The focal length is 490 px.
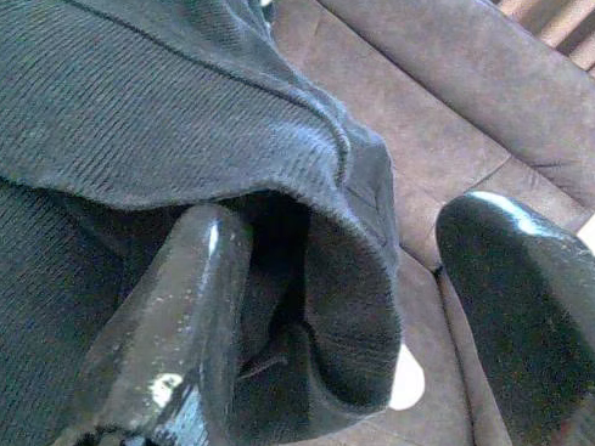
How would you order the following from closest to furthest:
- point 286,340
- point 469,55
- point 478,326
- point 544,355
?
point 544,355 < point 478,326 < point 286,340 < point 469,55

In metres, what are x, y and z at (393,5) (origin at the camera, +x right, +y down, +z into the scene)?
(0.176, -0.400, 0.922)

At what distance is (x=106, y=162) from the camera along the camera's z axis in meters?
0.092

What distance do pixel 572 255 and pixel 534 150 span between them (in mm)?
1028

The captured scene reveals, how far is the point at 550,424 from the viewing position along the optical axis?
0.221ft

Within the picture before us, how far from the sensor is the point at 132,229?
103 mm

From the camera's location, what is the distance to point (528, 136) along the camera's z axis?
98.8 centimetres

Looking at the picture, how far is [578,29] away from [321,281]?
4.133 feet

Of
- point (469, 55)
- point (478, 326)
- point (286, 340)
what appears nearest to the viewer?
point (478, 326)

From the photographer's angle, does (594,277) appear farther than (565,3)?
No

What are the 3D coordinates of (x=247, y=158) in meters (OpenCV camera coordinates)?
(-0.010, -0.012, 0.096)

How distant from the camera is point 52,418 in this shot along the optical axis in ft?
0.286

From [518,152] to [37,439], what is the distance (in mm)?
1045

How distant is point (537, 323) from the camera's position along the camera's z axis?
0.069 metres

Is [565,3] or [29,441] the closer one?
[29,441]

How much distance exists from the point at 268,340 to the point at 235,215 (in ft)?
0.136

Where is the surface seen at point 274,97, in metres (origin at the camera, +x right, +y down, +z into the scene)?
(-0.005, -0.028, 0.112)

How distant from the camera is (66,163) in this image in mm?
90

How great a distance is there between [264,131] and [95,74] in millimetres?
37

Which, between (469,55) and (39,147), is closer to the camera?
(39,147)

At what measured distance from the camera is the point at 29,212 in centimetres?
9.5

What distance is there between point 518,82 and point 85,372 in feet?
3.435

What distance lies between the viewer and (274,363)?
0.117 meters
